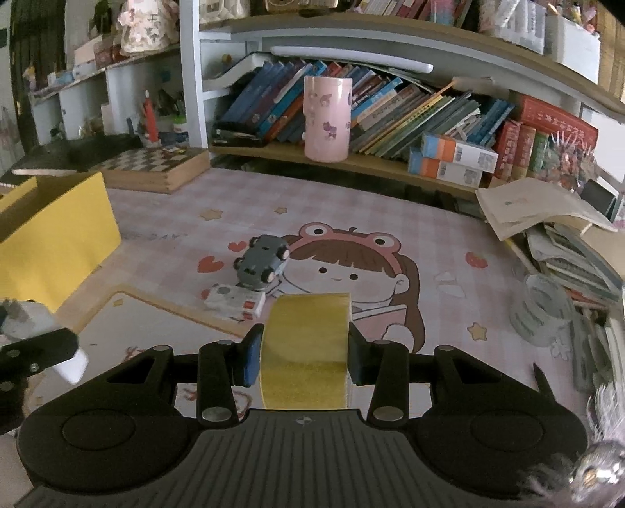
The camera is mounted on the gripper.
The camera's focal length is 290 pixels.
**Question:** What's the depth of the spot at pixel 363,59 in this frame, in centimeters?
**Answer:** About 42.9 centimeters.

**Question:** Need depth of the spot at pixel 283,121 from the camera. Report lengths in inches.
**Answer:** About 22.6 inches.

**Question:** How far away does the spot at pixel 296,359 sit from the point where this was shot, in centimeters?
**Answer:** About 10.7 centimeters.

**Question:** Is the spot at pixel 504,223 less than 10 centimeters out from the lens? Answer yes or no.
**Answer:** No.

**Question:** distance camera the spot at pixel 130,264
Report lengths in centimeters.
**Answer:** About 33.7 centimeters.

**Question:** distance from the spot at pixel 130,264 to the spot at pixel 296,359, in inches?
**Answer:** About 12.7 inches.

